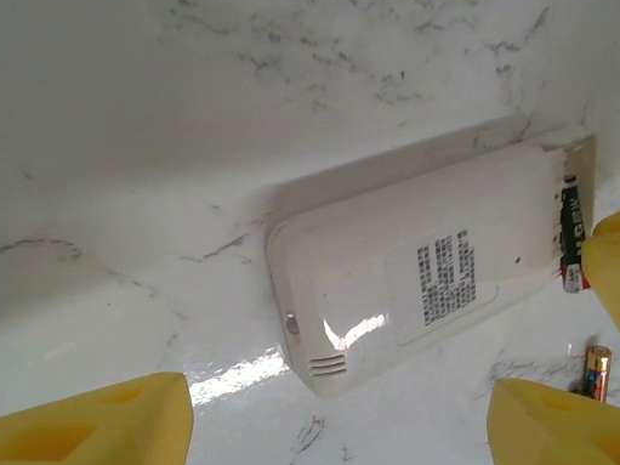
Q: Estimate the camera's range to the spot at pixel (x=396, y=111). Measure in inches. No need to be exact.
A: 5 inches
Q: Less than 9 inches between the lens and the spot at pixel (x=227, y=338)?
A: Yep
Q: Which has the larger depth value, the spot at pixel (x=50, y=61) or the spot at pixel (x=131, y=460)?
A: The spot at pixel (x=50, y=61)
Q: Depth to the spot at pixel (x=0, y=378), please. Measure in inches. No need to be exact.
A: 4 inches
Q: Give me the depth of the spot at pixel (x=339, y=419). Measure in inches. No need to be exact.
A: 6 inches
Q: Judging from the image, how far is the spot at pixel (x=131, y=460) from the spot at pixel (x=0, y=378) (inches)? No need to be exact.
A: 2 inches
Q: From the camera, how far is the spot at pixel (x=115, y=430) (inches)? No need to be exact.
A: 3 inches
